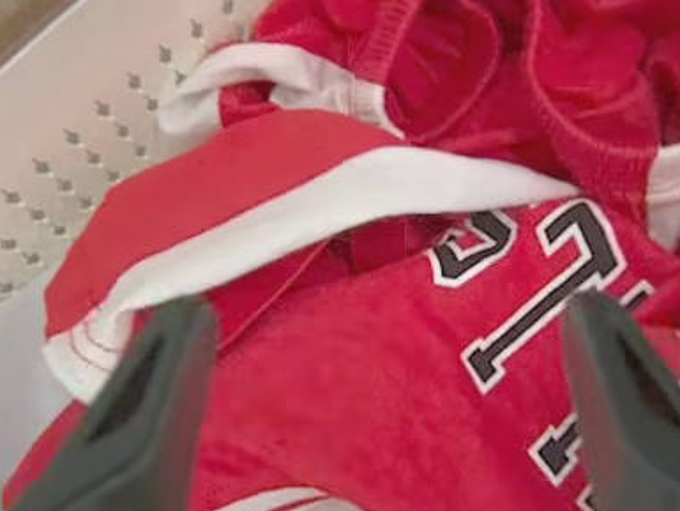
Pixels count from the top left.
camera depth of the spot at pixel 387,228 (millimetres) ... 244
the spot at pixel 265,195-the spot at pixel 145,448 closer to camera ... spot at pixel 145,448
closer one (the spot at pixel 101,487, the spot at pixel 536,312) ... spot at pixel 101,487
